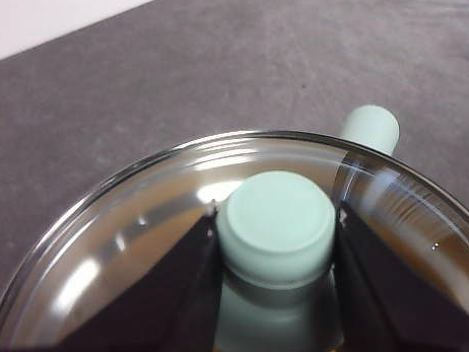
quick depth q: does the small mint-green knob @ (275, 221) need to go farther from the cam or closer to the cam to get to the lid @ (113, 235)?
farther
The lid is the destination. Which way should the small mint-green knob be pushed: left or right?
left
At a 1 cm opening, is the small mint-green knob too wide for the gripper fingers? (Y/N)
Y
